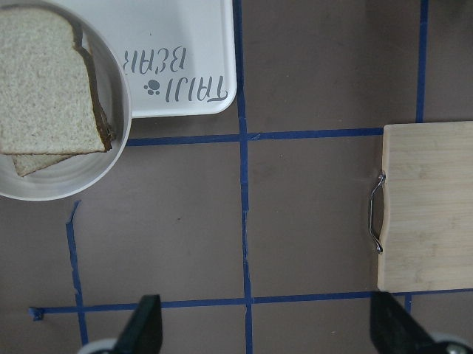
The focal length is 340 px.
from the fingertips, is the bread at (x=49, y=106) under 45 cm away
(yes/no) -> yes
